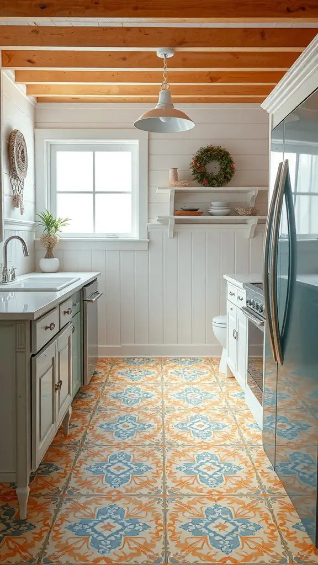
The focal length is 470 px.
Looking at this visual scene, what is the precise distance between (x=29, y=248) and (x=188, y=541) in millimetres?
3132

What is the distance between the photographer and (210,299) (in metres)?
4.70

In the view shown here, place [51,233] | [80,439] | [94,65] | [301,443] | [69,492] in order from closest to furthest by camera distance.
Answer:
[301,443] < [69,492] < [80,439] < [94,65] < [51,233]

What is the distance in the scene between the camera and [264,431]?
2.54 meters

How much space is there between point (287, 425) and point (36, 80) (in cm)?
332

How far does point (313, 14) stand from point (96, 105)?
238 centimetres

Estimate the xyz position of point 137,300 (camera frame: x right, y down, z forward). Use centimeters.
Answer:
(-21, 18, 470)

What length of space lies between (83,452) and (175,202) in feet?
8.82

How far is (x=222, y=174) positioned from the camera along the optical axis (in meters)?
4.43

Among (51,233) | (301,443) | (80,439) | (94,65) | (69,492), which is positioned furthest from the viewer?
(51,233)

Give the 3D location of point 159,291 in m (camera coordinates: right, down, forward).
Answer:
(0.00, 0.09, 4.70)

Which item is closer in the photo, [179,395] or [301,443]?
[301,443]

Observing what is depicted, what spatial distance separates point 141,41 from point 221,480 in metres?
2.78

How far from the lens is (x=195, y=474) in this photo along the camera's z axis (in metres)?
2.39

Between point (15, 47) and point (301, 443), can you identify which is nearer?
point (301, 443)

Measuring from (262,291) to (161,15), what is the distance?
1694 millimetres

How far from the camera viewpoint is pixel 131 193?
4.68 m

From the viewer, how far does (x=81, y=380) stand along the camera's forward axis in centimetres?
349

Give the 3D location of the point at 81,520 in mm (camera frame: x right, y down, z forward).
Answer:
(-325, 1006, 1985)

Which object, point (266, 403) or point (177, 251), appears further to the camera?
point (177, 251)

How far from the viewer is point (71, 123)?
4.55 m

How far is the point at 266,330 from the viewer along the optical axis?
2.48 m

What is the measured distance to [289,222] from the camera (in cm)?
199
